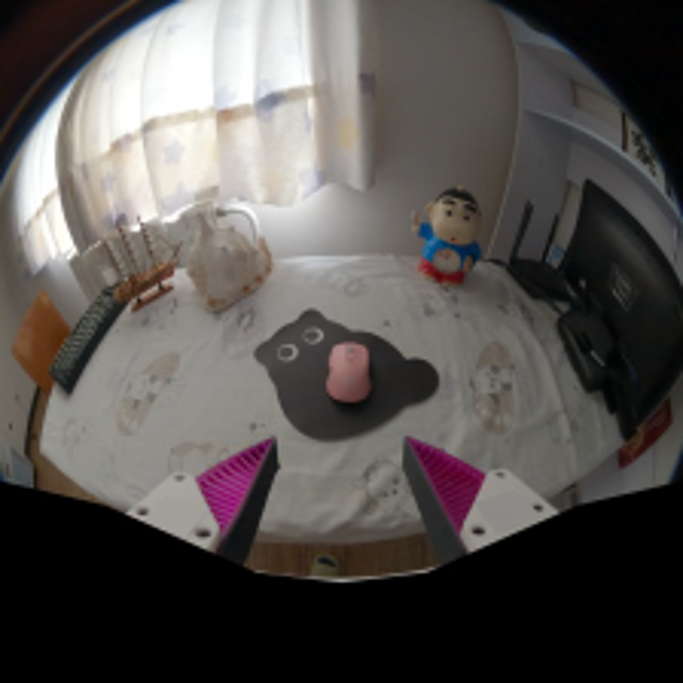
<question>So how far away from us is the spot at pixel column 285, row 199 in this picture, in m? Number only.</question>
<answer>0.612</answer>
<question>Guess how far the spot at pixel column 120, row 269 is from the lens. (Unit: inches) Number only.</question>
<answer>16.9</answer>
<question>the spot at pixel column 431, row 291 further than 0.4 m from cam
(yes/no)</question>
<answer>Yes.</answer>
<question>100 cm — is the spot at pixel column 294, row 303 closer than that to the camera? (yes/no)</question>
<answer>Yes.</answer>
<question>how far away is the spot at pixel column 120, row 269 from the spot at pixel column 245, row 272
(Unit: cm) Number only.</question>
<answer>31.8</answer>
